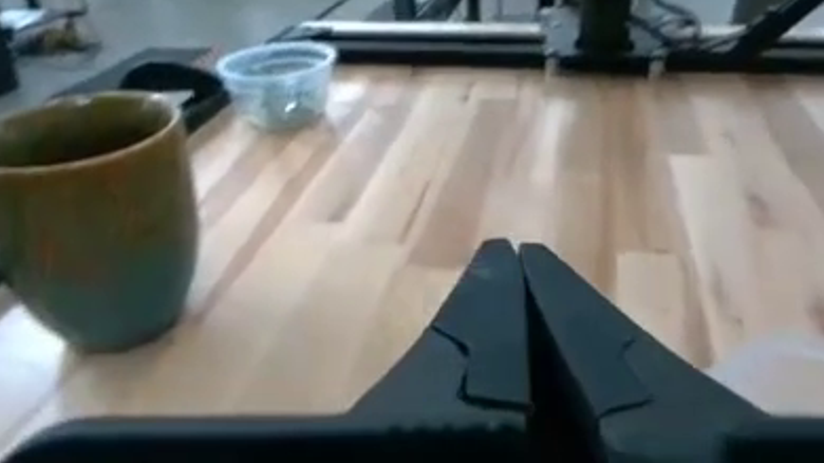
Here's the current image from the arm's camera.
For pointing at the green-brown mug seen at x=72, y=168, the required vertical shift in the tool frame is down.
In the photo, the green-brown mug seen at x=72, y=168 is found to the left of the gripper.
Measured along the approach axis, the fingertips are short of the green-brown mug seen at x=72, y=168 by 0.17 m.
